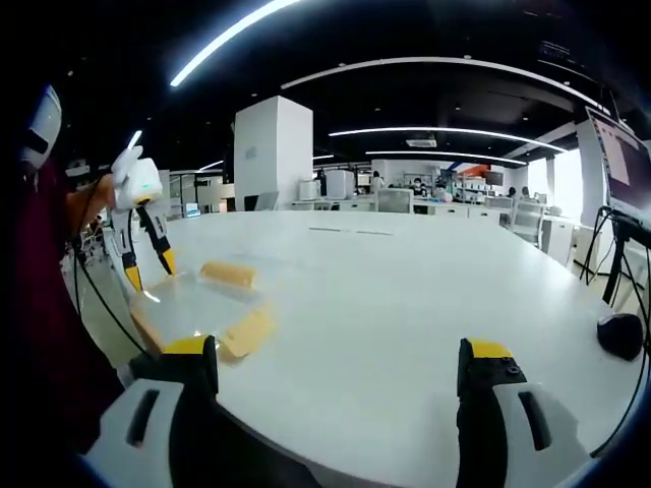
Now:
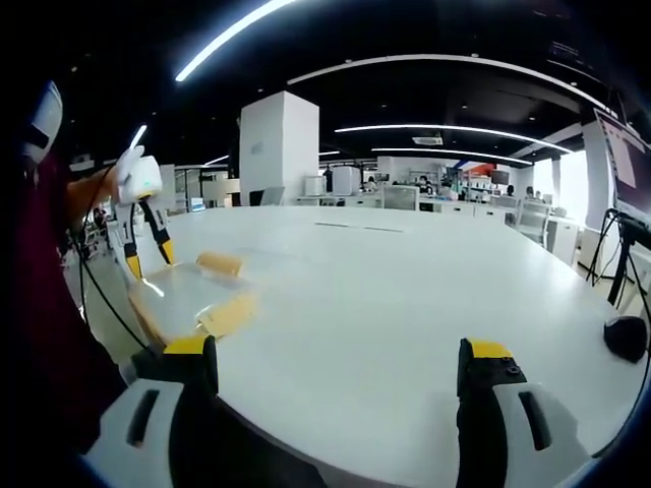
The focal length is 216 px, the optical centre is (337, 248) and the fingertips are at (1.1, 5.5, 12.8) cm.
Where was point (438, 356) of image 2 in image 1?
[437, 358]
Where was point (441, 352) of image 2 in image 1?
[440, 354]
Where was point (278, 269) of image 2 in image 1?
[275, 276]
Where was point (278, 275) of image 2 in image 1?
[275, 281]
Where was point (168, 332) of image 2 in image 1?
[169, 341]
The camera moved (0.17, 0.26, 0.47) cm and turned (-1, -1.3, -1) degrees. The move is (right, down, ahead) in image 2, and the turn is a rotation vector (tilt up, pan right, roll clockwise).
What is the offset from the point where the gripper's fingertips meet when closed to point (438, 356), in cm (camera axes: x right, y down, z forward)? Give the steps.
In image 1: (437, 358)
Lens distortion: too large to triangulate
Depth ~ 14.1 cm
Right of the camera ~ 7.9 cm
Down from the camera ~ 8.5 cm
From the fingertips = (right, down, depth) - fingertips = (7.9, 8.5, 14.1) - (1.1, 5.5, 12.8) = (6.8, 3.0, 1.3) cm
If I closed now, would that point be between the fingertips? no
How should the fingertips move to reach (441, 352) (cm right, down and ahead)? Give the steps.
In image 1: (440, 354)
Lens distortion: too large to triangulate
Depth ~ 14.5 cm
Right of the camera ~ 8.4 cm
Down from the camera ~ 8.4 cm
From the fingertips = (right, down, depth) - fingertips = (8.4, 8.4, 14.5) - (1.1, 5.5, 12.8) = (7.3, 2.9, 1.7) cm
If I closed now, would that point be between the fingertips? no
